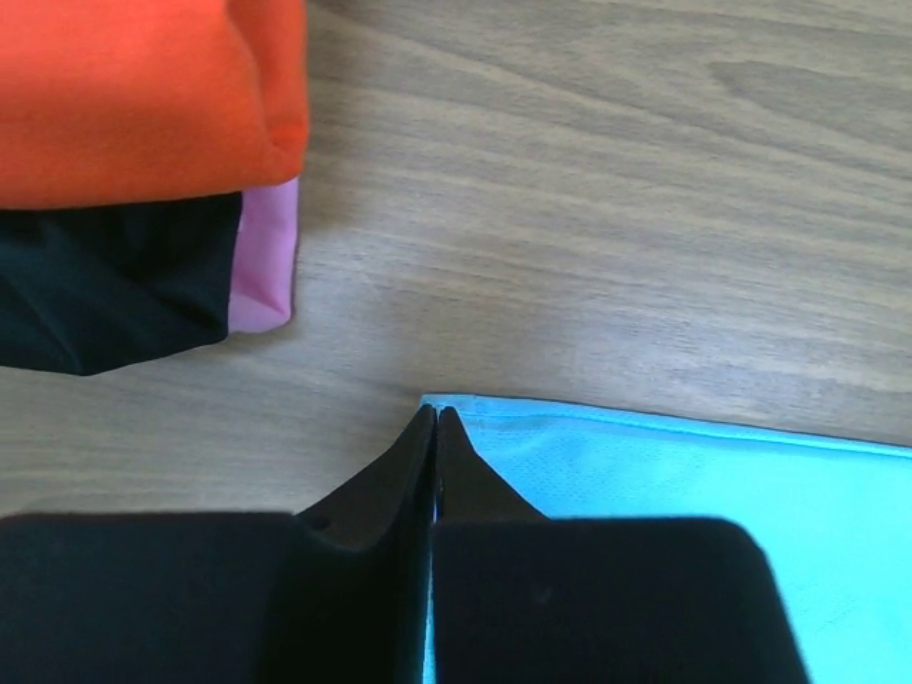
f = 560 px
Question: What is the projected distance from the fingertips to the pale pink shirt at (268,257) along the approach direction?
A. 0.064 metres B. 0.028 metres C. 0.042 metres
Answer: C.

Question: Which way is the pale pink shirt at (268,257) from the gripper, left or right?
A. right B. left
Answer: B.

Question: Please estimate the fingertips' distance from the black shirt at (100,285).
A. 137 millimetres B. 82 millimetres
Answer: B.

